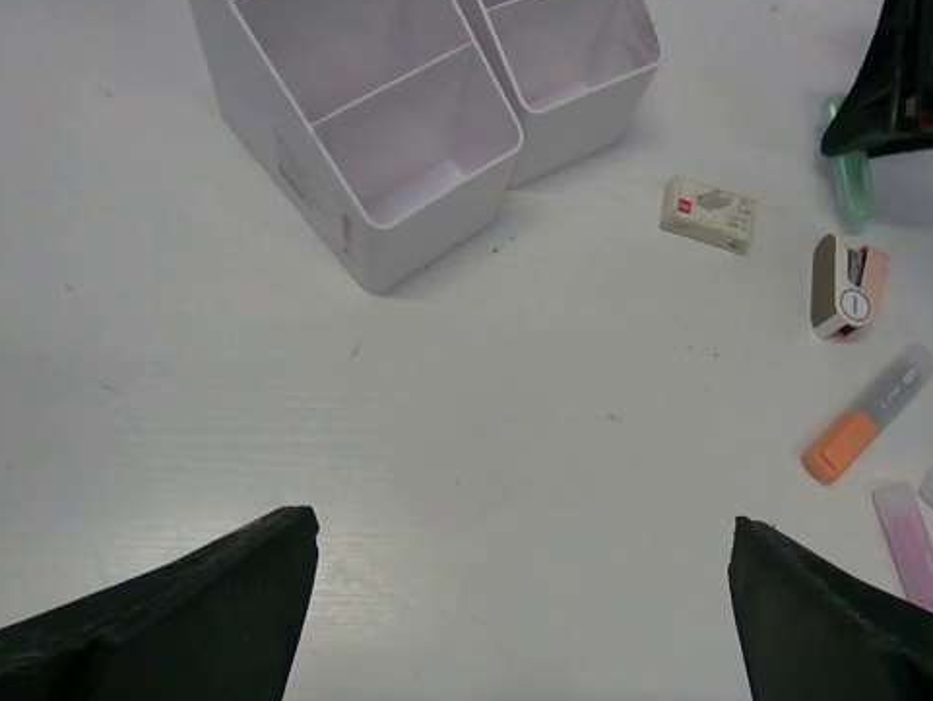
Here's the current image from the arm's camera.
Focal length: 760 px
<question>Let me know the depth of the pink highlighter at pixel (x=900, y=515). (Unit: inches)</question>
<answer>17.4 in</answer>
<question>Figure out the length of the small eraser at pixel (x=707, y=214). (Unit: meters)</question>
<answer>0.057 m</answer>
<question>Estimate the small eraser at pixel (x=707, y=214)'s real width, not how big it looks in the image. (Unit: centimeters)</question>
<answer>3.2 cm</answer>
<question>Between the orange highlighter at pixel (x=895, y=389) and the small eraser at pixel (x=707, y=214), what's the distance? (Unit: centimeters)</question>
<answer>15.4 cm</answer>
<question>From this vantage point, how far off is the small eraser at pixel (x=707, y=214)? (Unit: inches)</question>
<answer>17.9 in</answer>
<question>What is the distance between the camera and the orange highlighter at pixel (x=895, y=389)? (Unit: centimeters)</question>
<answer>45.7 cm</answer>
